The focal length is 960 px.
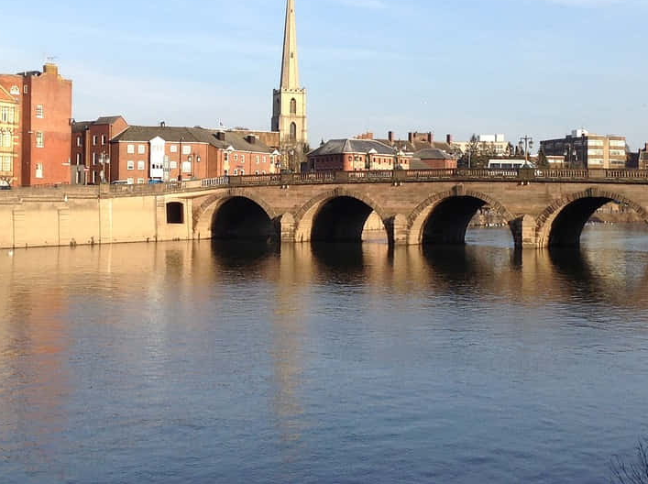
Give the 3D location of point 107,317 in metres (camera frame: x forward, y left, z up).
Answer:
(40.90, 9.10, -3.16)

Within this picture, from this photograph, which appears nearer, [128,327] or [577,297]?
[128,327]

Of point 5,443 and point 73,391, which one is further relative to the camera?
point 73,391

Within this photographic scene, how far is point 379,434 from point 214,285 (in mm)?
31878

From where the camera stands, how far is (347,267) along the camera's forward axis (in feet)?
214

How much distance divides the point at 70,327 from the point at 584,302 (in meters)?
23.6

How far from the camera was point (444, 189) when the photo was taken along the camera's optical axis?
77368mm

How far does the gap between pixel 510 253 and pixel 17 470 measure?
58.5 m

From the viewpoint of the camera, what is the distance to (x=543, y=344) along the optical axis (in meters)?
34.6

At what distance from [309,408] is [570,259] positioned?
4696 cm

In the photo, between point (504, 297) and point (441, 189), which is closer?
point (504, 297)

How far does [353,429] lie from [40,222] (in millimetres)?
59632

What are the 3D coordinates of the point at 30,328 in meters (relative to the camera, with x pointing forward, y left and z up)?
(37.81, 11.39, -3.34)

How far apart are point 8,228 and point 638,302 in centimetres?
4958

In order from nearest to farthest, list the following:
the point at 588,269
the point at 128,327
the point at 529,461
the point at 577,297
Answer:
the point at 529,461 < the point at 128,327 < the point at 577,297 < the point at 588,269

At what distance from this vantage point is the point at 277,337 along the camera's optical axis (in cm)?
3616

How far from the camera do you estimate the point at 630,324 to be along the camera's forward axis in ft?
128

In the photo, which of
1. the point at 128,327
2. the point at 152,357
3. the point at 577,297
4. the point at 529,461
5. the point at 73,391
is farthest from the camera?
the point at 577,297

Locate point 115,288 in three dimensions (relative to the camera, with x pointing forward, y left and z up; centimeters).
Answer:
(5165, 1113, -244)

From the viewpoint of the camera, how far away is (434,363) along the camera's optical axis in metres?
31.1

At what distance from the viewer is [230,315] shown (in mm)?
41955

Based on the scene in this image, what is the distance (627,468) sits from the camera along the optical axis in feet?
63.5

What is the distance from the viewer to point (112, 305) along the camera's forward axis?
4468cm
